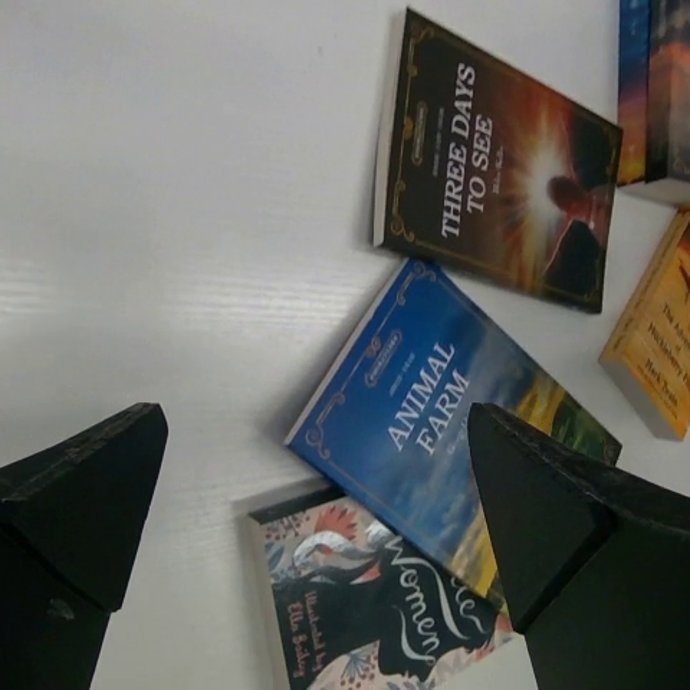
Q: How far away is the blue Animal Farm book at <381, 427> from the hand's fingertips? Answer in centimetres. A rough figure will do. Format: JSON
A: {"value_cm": 16}
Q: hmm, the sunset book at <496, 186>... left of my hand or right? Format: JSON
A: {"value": "right"}
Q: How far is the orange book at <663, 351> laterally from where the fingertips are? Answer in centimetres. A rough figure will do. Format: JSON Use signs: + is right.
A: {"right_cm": 27}
